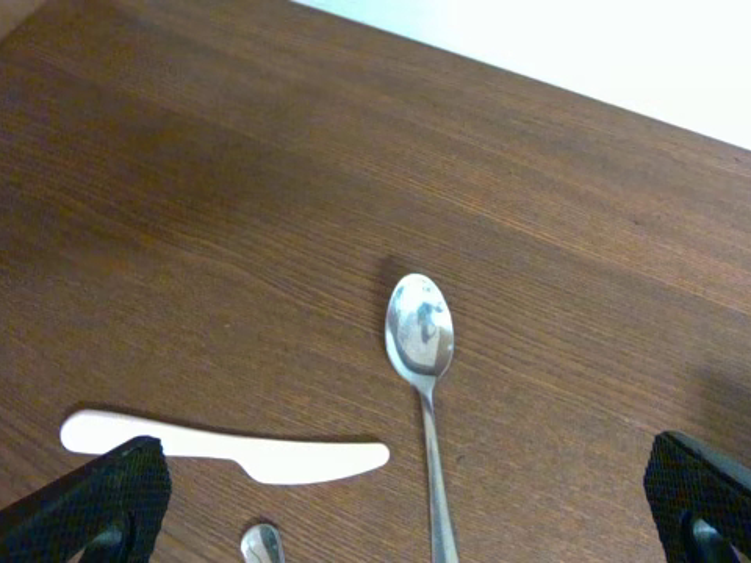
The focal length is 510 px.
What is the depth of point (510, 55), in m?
0.410
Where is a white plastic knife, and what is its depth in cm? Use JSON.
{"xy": [282, 462], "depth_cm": 27.6}
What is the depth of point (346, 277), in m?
0.330
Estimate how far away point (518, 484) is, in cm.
27.9
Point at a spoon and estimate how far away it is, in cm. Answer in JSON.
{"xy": [418, 315], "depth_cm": 29.6}
